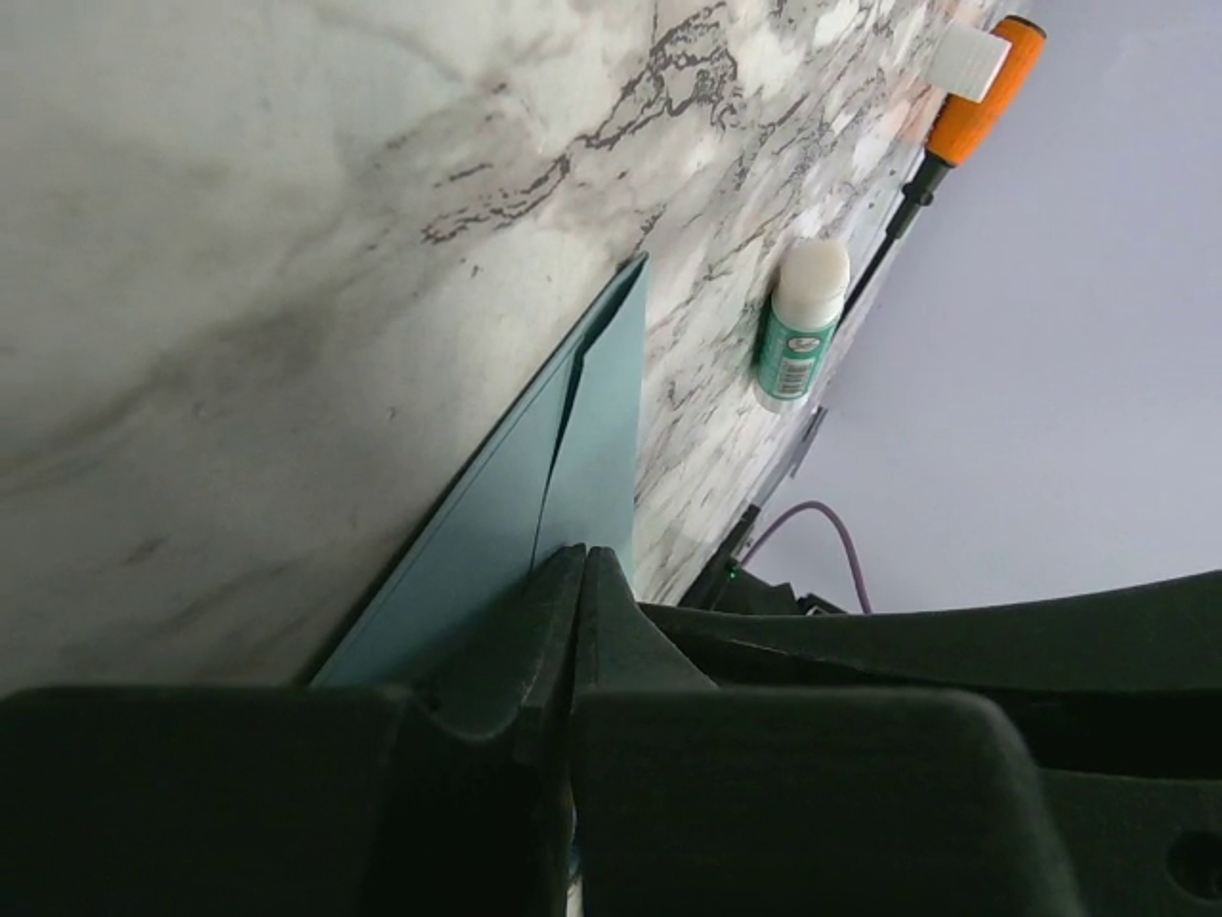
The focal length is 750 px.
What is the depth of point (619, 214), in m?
0.091
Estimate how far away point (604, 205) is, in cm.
8.7
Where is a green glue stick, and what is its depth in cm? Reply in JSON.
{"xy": [812, 285], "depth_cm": 19.2}
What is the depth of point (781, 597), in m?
0.570
